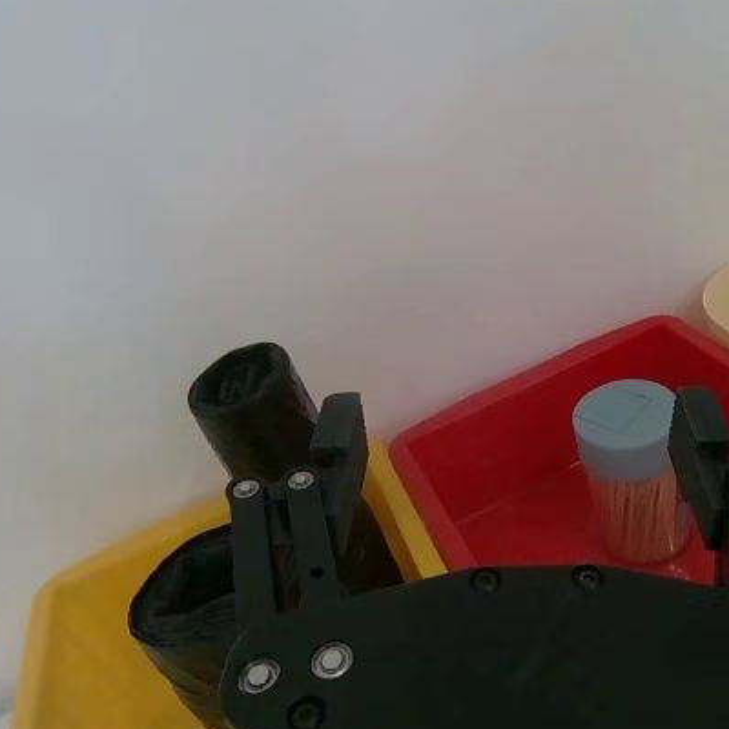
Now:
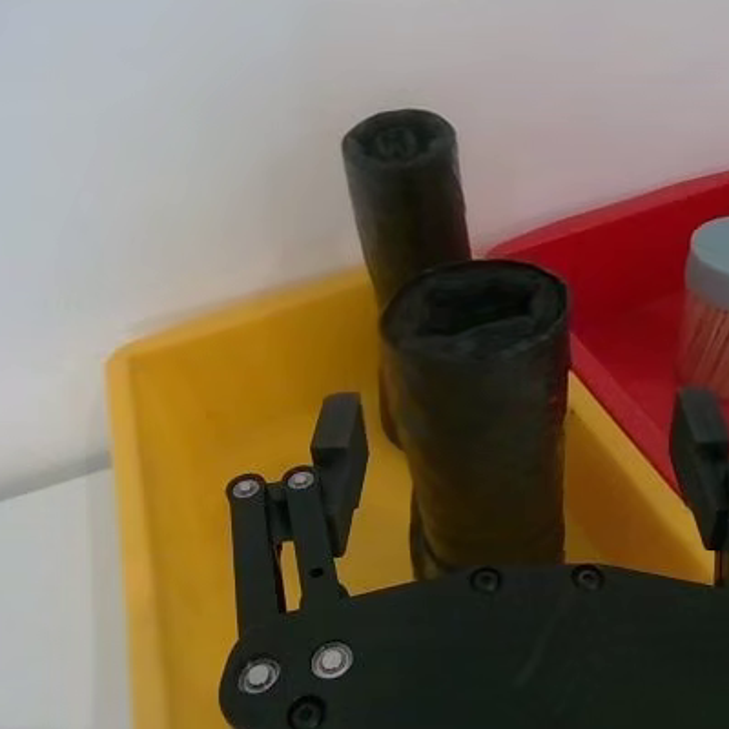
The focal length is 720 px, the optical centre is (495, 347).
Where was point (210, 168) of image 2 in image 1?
[114, 405]
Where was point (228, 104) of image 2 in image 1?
[120, 349]
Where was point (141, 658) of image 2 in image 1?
out of view
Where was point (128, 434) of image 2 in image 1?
[34, 675]
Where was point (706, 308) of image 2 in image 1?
[598, 480]
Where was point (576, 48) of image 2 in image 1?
[449, 243]
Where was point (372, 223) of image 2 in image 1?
[223, 458]
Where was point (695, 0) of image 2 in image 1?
[560, 180]
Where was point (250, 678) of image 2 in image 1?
on the gripper
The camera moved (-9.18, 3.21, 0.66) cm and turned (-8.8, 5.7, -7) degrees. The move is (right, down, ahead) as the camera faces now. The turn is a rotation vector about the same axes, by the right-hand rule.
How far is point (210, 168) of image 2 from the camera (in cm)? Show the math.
In image 1: (114, 405)
Lens distortion: small
With the camera's turn undone = (114, 405) rotated by (8.8, -5.7, 7) degrees = (17, 240)
Parallax in x = 17 - 210 = -193 px
Pixels from centre = 17 - 495 = -478 px
Depth = (focal length * move right - pixels from centre * move ahead) / parallax = (720 * (-9.18) - (-478) * 0.66) / (-193) = (-6609.6 - (-315.48)) / (-193) = -6294.12 / (-193) = 32.6 cm
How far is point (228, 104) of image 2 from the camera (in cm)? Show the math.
In image 1: (120, 349)
Lens distortion: small
With the camera's turn undone = (120, 349) rotated by (8.8, -5.7, 7) degrees = (26, 180)
Parallax in x = 26 - 228 = -202 px
Pixels from centre = 26 - 495 = -469 px
Depth = (focal length * move right - pixels from centre * move ahead) / parallax = (720 * (-9.18) - (-469) * 0.66) / (-202) = (-6609.6 - (-309.54)) / (-202) = -6300.06 / (-202) = 31.2 cm
